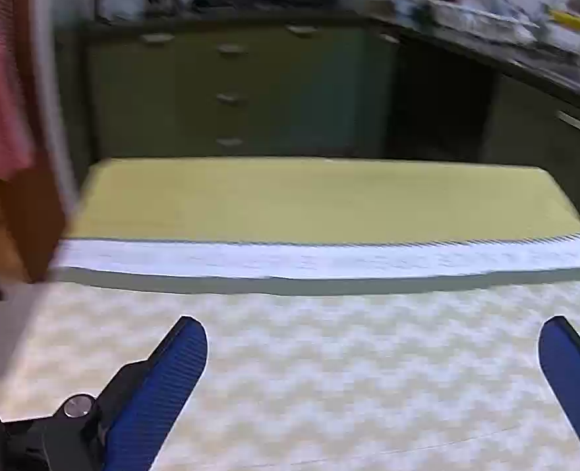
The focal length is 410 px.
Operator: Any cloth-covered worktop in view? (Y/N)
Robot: Y.
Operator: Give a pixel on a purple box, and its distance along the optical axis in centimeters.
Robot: The camera can't see the purple box from here.
